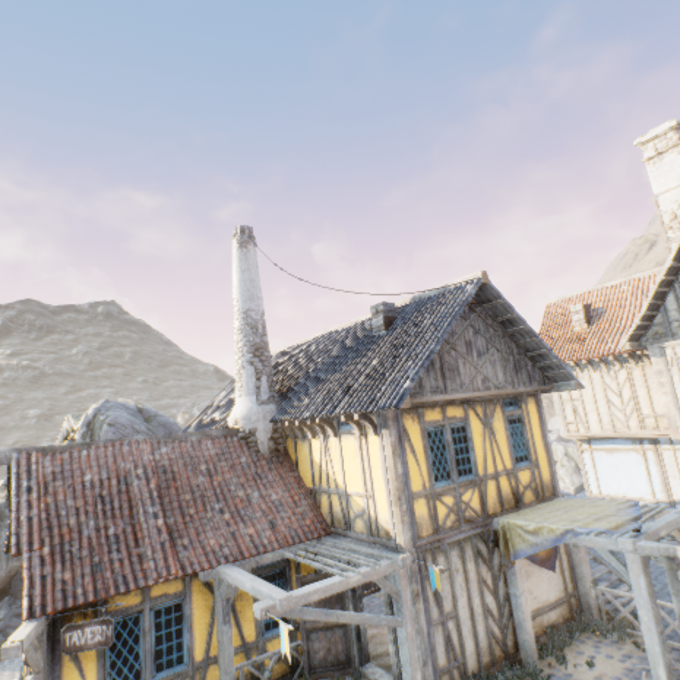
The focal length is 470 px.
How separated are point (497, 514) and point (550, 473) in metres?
2.55

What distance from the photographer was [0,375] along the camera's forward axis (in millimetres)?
76039

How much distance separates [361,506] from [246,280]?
24.7 feet

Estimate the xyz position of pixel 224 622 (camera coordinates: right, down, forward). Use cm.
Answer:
(-250, 603, 1019)

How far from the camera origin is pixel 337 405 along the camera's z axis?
11.2 metres

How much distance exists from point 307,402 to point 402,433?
3.11 m

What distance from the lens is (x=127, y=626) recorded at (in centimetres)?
939

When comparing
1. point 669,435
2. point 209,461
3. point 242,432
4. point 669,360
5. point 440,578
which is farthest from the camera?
point 669,435

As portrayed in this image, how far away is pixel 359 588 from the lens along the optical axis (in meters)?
11.6

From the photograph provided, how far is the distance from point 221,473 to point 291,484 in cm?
193

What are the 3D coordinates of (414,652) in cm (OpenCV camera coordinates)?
(143, 614, 959)

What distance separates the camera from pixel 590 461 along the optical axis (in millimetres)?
19750

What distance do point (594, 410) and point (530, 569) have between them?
29.6 ft

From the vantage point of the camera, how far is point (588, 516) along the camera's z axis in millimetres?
10641

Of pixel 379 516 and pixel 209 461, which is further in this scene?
pixel 209 461

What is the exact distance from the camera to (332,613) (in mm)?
8754

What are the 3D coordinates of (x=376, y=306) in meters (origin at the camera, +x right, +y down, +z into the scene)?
(1.01, -0.96, 13.39)

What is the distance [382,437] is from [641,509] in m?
6.50

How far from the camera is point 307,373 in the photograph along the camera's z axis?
14799 mm

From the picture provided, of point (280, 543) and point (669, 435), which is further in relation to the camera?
point (669, 435)

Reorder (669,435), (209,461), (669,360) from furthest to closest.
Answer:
(669,435) > (669,360) > (209,461)

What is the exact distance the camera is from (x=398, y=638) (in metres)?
9.74

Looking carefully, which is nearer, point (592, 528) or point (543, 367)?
point (592, 528)
